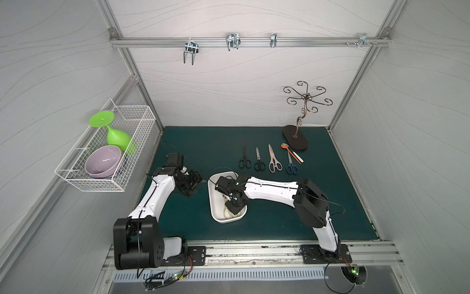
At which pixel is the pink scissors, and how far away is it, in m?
(275, 164), 1.043 m
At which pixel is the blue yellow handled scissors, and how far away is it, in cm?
(291, 168), 102.6 cm
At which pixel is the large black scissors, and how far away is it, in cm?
(245, 162), 106.0 cm
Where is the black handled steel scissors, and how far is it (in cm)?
(260, 165), 103.8 cm
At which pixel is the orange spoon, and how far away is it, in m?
(282, 146), 1.139 m
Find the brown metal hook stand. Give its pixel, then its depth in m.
(295, 136), 1.160 m
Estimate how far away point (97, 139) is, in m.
0.67
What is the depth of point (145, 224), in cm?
41.6
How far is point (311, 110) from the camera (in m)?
0.86
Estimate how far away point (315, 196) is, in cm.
53.9
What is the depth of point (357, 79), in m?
0.97
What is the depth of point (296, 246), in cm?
79.1
